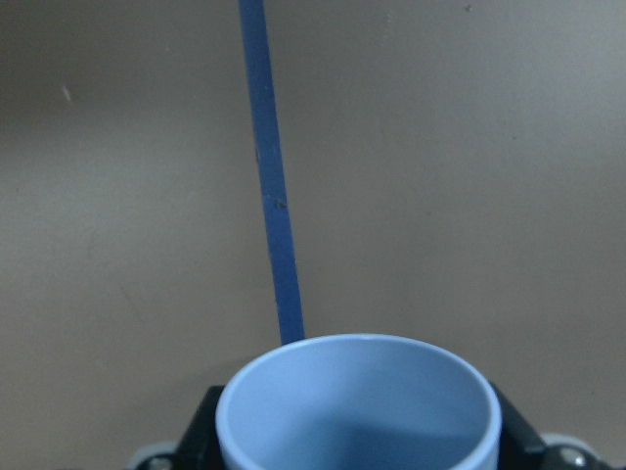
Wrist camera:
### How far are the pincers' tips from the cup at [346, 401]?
Roughly 3 mm

